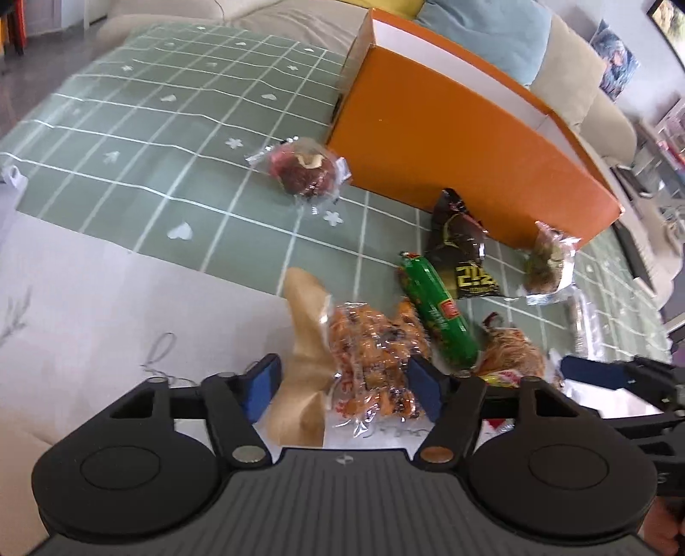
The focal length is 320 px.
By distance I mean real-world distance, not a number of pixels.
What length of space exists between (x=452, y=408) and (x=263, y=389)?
0.222 feet

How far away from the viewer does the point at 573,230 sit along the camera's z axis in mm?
262

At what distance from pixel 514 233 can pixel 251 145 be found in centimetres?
25.6

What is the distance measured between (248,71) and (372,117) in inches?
8.58

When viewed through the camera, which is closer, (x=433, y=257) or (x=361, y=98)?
(x=361, y=98)

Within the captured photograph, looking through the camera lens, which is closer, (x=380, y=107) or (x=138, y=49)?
(x=380, y=107)

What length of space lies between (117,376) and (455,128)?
0.259 m

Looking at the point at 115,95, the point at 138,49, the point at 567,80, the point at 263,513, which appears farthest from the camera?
the point at 567,80

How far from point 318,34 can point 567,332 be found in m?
0.613

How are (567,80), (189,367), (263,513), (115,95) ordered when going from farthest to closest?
(567,80)
(115,95)
(189,367)
(263,513)

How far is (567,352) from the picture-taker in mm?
260

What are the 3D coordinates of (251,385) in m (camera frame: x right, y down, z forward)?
(-0.031, 0.034, 0.102)

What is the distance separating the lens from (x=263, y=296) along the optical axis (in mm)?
182

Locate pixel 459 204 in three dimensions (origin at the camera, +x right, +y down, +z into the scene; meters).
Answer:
(0.093, -0.066, 0.241)

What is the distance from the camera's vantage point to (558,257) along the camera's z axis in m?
0.253

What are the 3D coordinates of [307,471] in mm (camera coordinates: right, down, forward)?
(-7, 37, 55)

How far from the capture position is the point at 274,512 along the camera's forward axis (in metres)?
0.044

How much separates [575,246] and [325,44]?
509 mm

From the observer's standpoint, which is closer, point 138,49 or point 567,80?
point 138,49

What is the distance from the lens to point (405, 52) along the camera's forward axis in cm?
31.3

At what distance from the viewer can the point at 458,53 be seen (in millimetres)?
302

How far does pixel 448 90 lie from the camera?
0.172m

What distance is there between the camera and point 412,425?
17.3cm
